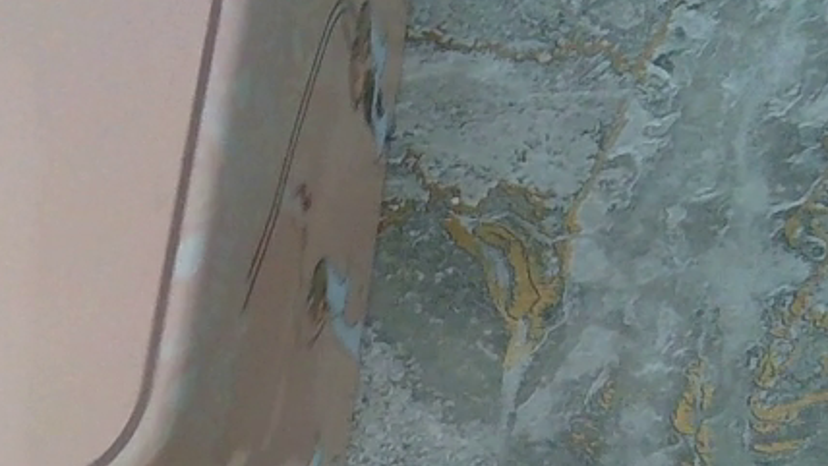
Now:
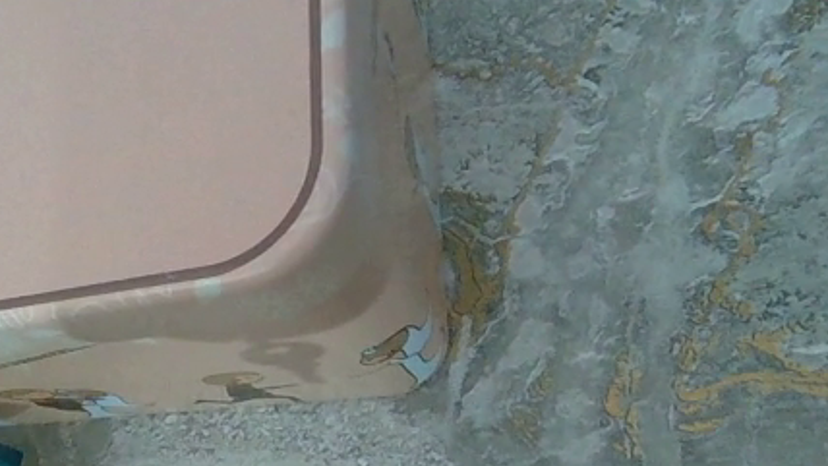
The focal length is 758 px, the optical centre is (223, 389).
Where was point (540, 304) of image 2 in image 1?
[603, 310]
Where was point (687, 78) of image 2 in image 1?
[770, 68]
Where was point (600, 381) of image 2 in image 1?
[669, 395]
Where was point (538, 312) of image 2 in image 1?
[601, 318]
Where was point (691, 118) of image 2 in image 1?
[774, 113]
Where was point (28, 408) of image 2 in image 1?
hidden
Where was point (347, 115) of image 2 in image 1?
moved
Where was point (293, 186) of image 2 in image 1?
moved
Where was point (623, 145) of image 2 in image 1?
[697, 141]
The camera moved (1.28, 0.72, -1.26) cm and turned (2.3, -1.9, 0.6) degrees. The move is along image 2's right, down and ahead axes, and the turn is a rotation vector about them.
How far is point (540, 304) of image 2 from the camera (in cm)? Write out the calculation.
In image 1: (603, 310)
Lens distortion: small
With the camera's turn undone = (603, 310) rotated by (-2.3, 1.9, -0.6) degrees = (633, 335)
Disparity in x = 633 - 540 = 93 px
Pixels from centre = 633 - 223 = 410 px
Depth = (focal length × move right - pixels from centre × move ahead) / disparity = (758 × 1.28 - 410 × (-1.26)) / 93 = (970.24 - (-516.6)) / 93 = 1486.84 / 93 = 16.0 cm
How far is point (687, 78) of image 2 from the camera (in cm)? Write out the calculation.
In image 1: (770, 68)
Lens distortion: small
With the camera's turn undone = (770, 68) rotated by (-2.3, 1.9, -0.6) degrees = (796, 90)
Disparity in x = 796 - 687 = 109 px
Pixels from centre = 796 - 223 = 573 px
Depth = (focal length × move right - pixels from centre × move ahead) / disparity = (758 × 1.28 - 573 × (-1.26)) / 109 = (970.24 - (-721.98)) / 109 = 1692.22 / 109 = 15.5 cm
